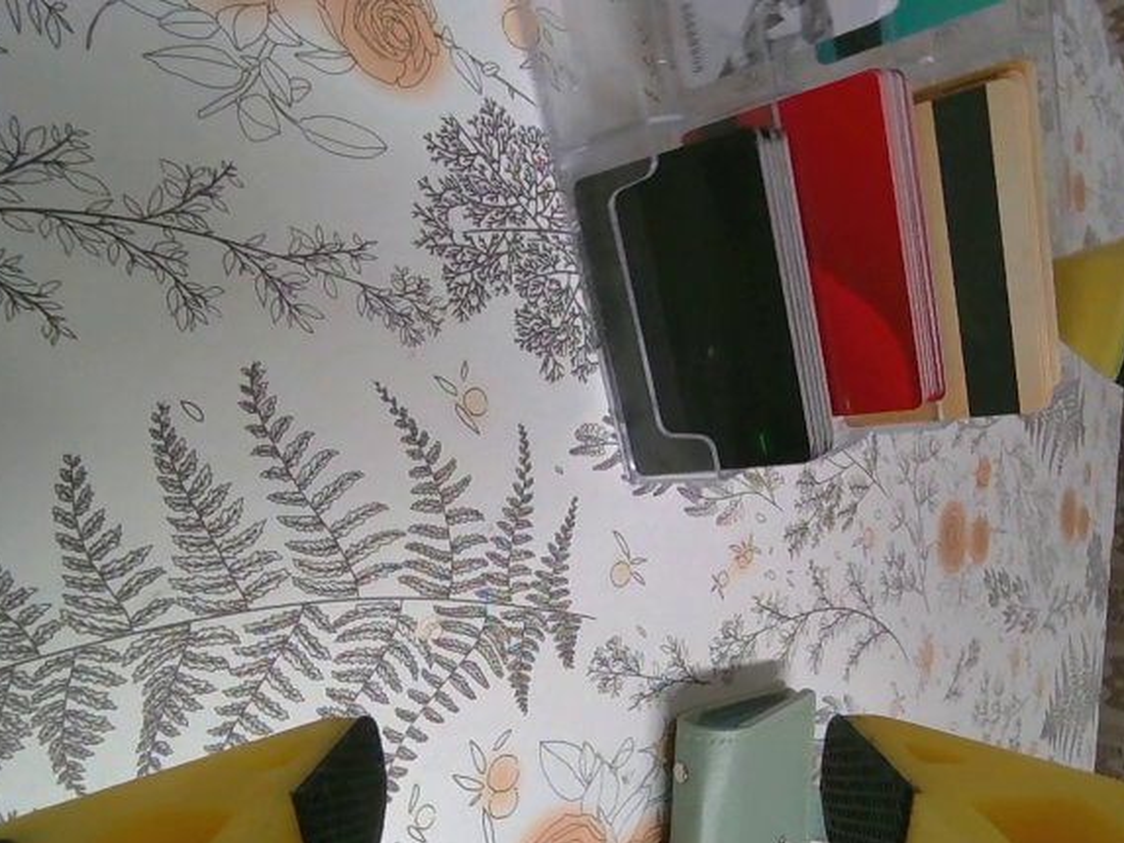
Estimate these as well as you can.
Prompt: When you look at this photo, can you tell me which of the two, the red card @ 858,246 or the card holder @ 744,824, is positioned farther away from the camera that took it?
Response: The card holder

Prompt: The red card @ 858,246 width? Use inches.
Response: About 1.1in

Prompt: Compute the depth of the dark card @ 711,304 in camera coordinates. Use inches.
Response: About 8.1in

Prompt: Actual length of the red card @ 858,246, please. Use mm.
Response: About 84mm

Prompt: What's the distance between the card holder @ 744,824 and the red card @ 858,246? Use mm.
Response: About 182mm

